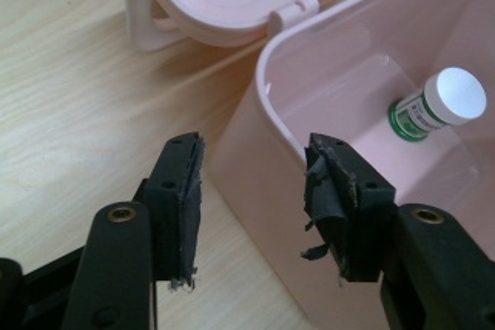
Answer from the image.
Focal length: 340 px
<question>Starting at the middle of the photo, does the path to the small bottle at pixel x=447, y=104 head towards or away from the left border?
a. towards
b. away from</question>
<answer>b</answer>
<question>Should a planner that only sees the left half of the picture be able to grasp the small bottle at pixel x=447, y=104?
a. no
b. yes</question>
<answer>a</answer>
